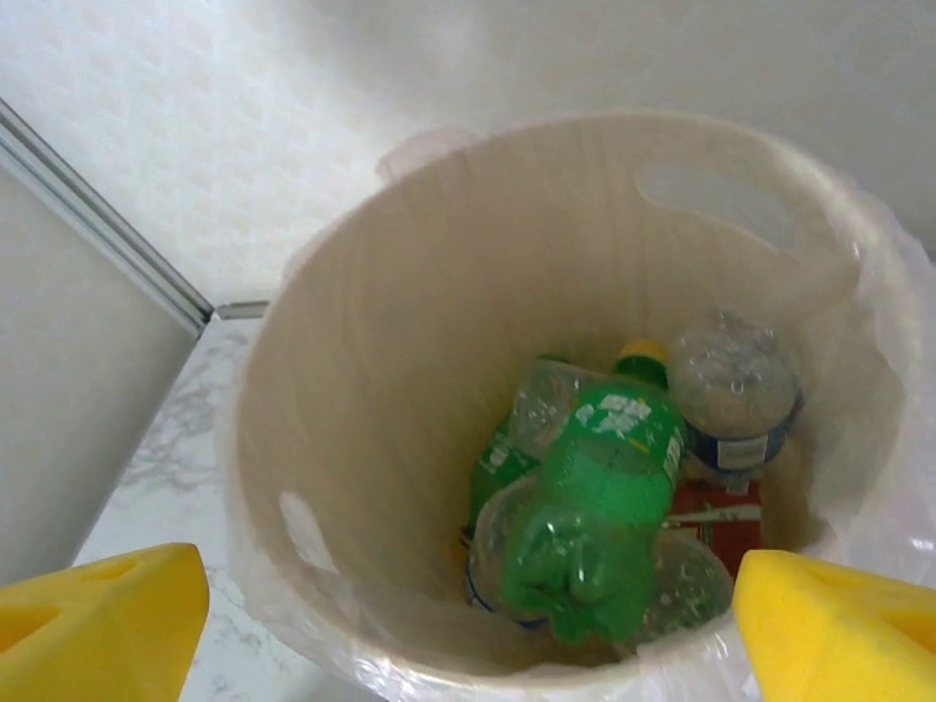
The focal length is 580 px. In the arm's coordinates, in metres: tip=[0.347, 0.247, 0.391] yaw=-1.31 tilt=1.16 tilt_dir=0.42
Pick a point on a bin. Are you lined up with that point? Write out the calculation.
Bin: pixel (438, 293)
Going straight down, the gripper lands at: (572, 677)
Error right in the image ≈ -0.071 m
Error up in the image ≈ 0.226 m
Image right, in the arm's axes = (cos(yaw), sin(yaw)) = (cos(-1.31), sin(-1.31)) = (0.258, -0.966)
Image up, in the arm's axes = (-sin(yaw), cos(yaw)) = (0.966, 0.258)
Move = error right × image right + error up × image up = -0.071 × (0.258, -0.966) + 0.226 × (0.966, 0.258) = (0.200, 0.127) m
Goal = tip + move = (0.347, 0.247) + (0.200, 0.127) = (0.547, 0.374) m
Distance to move = √(0.200² + 0.127²) = 0.237 m
Lined up (within 0.02 m)? 0.237 ≥ 0.02, so no
